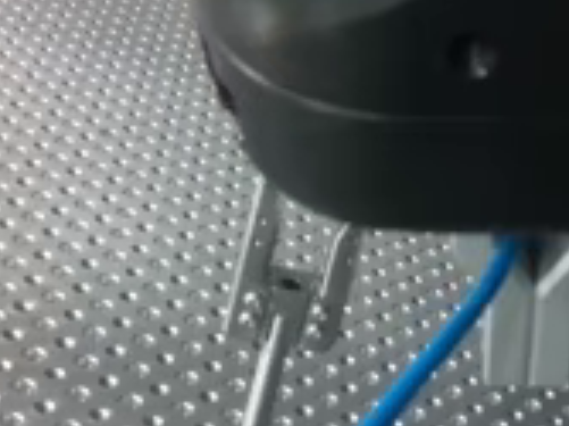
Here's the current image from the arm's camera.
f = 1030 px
(1) Camera-wise, the surface at <281, 332> or the surface at <386, 274>, which is closer?
Solution: The surface at <281, 332>.
(2) Checking: how far is the surface at <120, 124> from my camera right now?
Solution: 62.5 cm.
(3) Tell me the distance between the camera and the surface at <298, 291>.
Solution: 29.5 cm.
(4) how far away is the surface at <178, 59> from the camera in this shot
Solution: 72.4 cm.
(5) I need to know if the surface at <178, 308> is closer than 110 cm to the camera. Reply YES or NO.
Solution: YES.
